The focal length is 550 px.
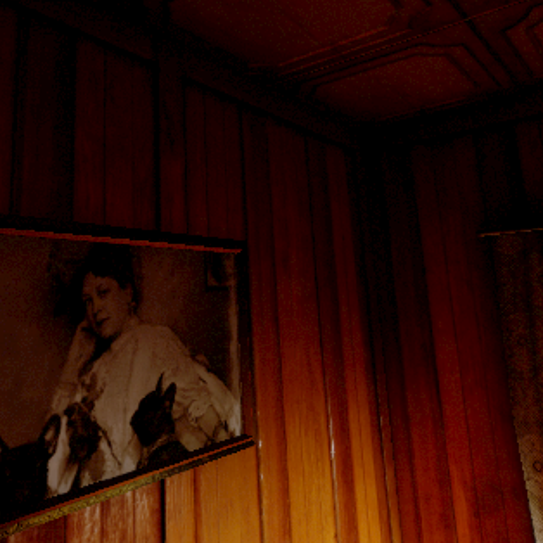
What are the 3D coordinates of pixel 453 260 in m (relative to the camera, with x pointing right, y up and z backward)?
(0.81, 0.07, -2.55)

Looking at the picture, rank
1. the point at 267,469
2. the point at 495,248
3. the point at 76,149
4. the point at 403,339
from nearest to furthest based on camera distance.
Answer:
the point at 76,149, the point at 267,469, the point at 495,248, the point at 403,339

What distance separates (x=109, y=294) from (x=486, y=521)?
191 cm

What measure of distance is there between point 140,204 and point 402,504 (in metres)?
1.91

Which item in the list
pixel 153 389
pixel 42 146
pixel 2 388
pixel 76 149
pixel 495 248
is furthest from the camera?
pixel 495 248

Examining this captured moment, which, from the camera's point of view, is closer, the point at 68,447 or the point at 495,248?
the point at 68,447

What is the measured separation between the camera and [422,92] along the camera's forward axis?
228 cm

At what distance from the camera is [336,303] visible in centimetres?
241

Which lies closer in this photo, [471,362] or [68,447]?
[68,447]

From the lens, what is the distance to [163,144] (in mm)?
1604

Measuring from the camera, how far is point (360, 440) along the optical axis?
2467mm

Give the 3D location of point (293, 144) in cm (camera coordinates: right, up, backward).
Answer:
(9, 53, -223)

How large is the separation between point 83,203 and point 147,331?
15.0 inches

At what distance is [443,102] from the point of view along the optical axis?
242 cm

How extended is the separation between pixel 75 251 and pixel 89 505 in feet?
1.89

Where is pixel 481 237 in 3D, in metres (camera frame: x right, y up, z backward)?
(0.88, 0.16, -2.41)

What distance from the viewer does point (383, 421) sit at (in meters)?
2.66

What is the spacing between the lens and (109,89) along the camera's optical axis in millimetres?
1442

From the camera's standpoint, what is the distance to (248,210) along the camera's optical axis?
1.94 m

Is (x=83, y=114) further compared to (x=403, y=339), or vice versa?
(x=403, y=339)

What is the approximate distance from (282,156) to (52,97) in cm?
105

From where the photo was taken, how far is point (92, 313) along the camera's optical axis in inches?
53.2

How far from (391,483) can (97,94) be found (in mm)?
2117
